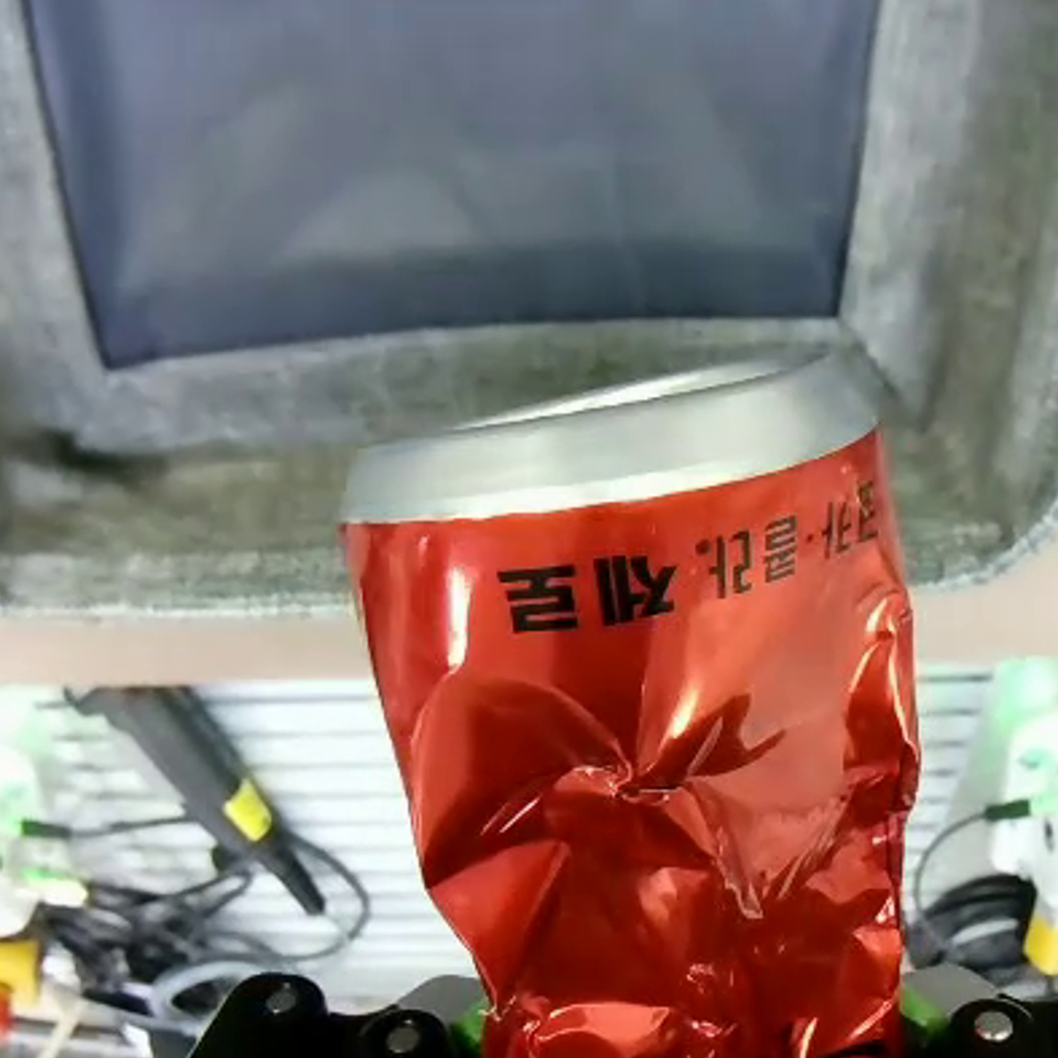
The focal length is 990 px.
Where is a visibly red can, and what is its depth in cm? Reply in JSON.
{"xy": [635, 602], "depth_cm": 8.2}
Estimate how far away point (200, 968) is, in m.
0.709
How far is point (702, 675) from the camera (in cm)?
8.5
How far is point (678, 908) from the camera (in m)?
0.089
